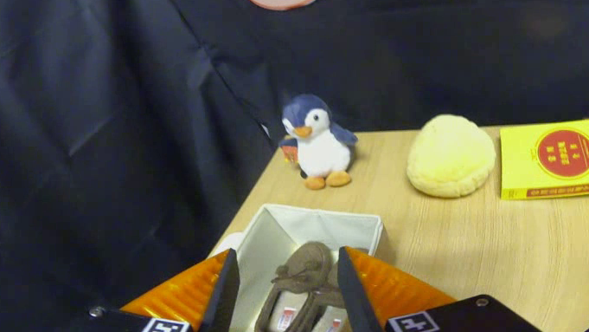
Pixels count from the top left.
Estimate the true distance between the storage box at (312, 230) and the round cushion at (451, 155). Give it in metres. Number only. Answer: 0.260
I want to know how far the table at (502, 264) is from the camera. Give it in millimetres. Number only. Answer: 335
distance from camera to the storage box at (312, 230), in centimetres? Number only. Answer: 41.0
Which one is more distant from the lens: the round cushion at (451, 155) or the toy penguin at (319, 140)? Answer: toy penguin
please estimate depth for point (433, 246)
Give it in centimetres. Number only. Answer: 42.3
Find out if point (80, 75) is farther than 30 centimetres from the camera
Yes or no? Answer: Yes
